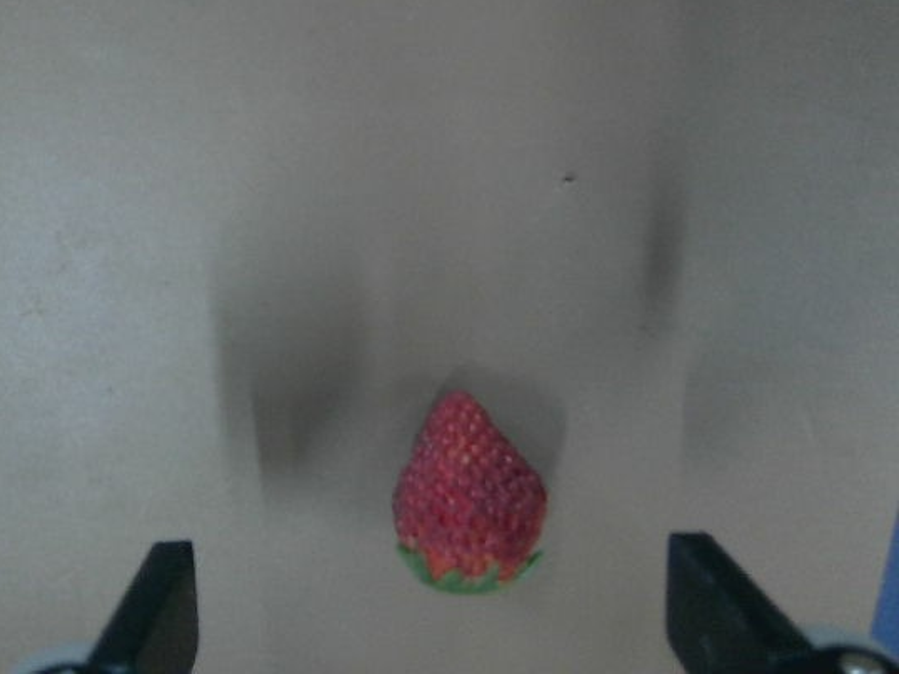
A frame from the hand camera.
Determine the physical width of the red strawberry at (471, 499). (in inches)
I'd put it at 1.2 inches.

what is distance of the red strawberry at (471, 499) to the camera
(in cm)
Roughly 14.9 centimeters from the viewpoint.

